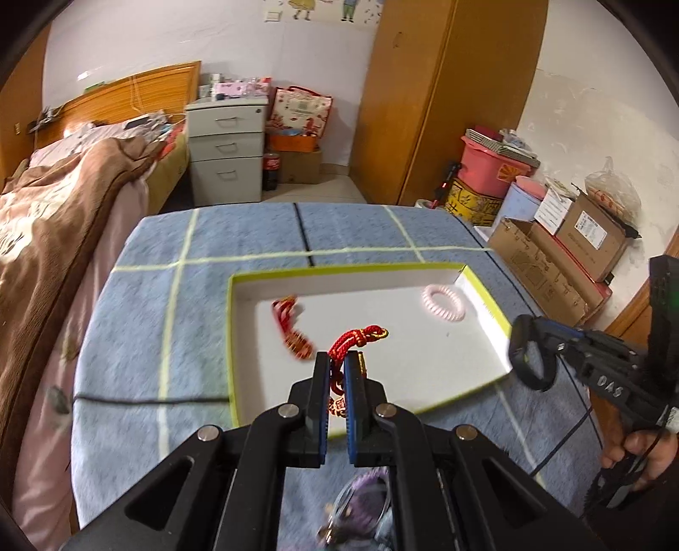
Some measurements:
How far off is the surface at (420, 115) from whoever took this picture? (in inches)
Roughly 32.9 in.
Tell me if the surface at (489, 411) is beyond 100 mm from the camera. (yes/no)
Yes.
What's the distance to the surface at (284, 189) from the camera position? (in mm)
Roughly 1471 mm.
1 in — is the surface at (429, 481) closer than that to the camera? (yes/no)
No.
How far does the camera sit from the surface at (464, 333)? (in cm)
Roughly 26.6 cm.
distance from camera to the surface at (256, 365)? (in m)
Roughly 0.203 m.
